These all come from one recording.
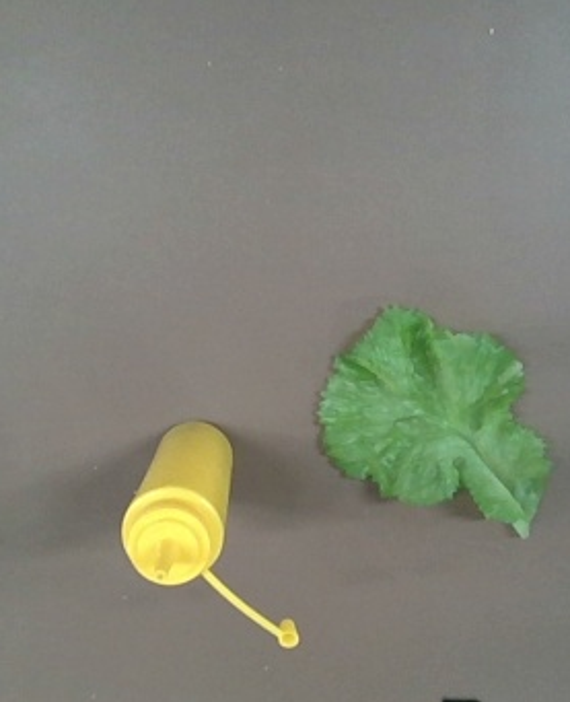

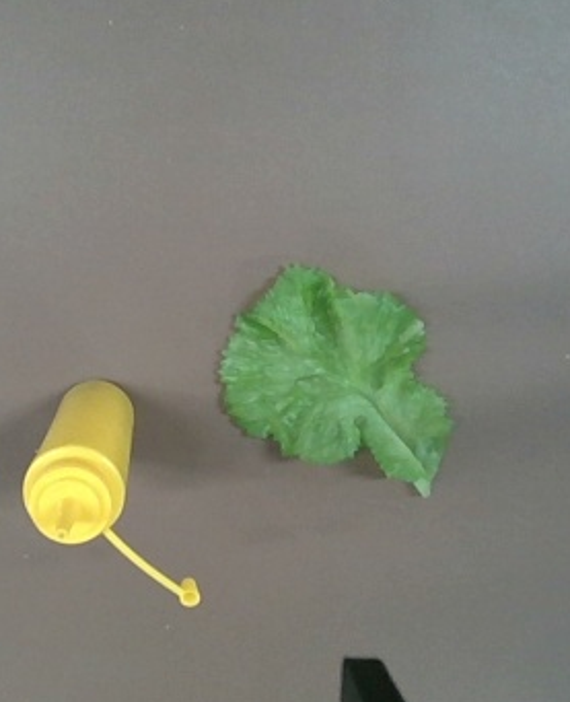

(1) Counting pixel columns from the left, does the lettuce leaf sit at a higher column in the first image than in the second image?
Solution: yes
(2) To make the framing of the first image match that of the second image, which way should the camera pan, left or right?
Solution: right
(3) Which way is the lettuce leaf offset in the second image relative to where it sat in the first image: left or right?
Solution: left
